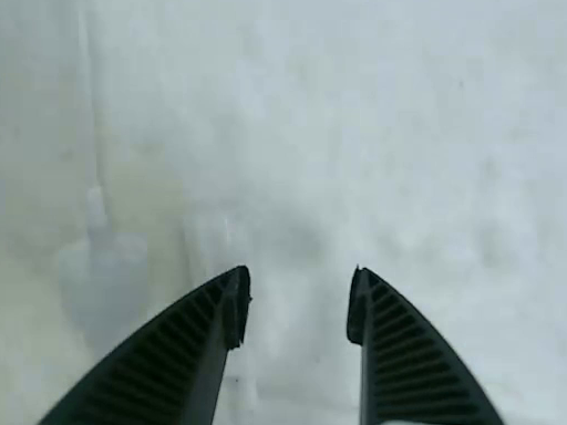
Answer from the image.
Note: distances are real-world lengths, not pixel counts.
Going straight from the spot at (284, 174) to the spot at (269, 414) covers 76 mm.
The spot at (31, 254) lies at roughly 141 mm from the camera.
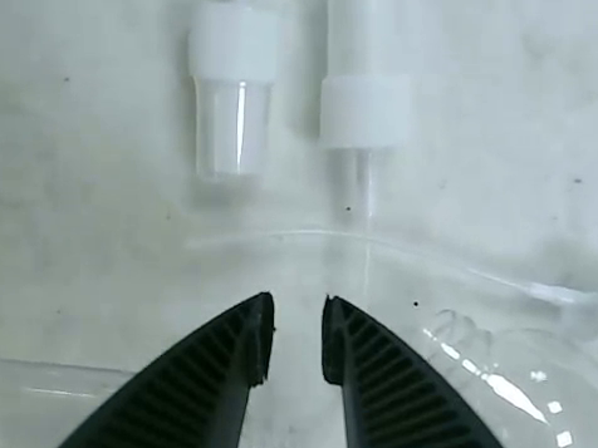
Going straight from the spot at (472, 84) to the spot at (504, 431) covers 102 mm.
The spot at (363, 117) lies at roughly 149 mm from the camera.
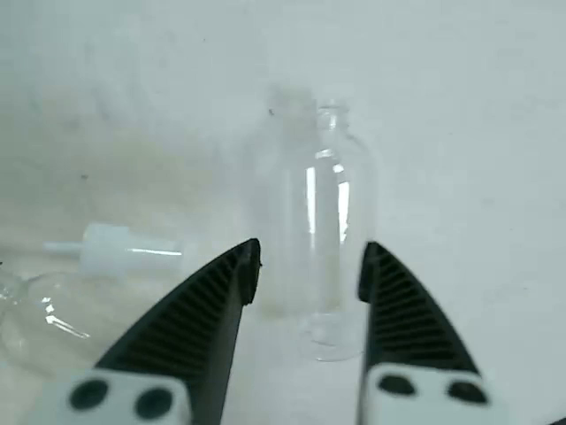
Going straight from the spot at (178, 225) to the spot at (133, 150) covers 39 mm.
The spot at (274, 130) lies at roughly 184 mm from the camera.
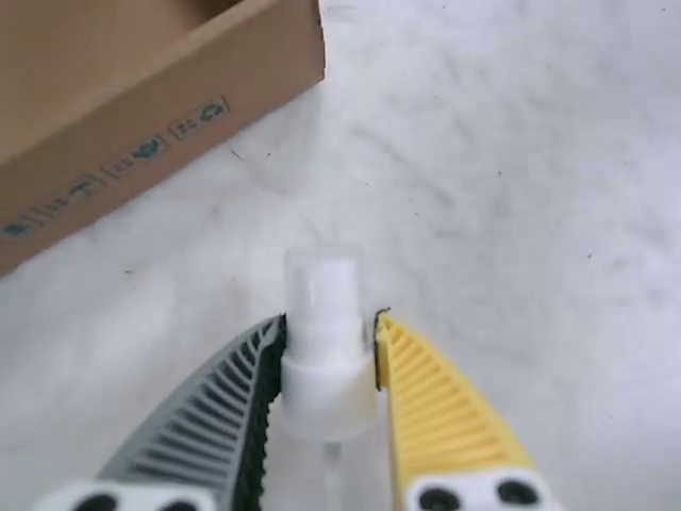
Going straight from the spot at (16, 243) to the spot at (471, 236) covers 158 mm.
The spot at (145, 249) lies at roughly 179 mm from the camera.
